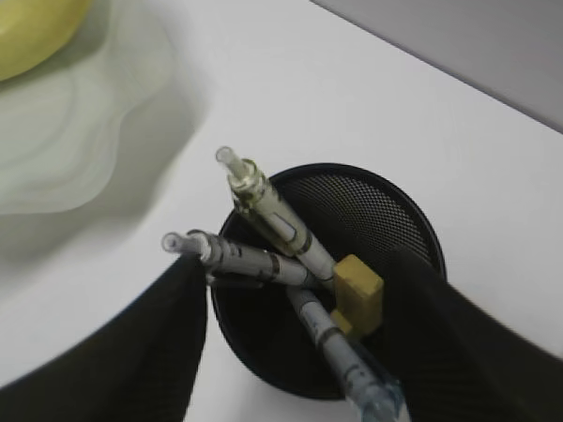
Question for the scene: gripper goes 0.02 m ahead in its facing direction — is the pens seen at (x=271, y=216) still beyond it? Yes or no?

Yes

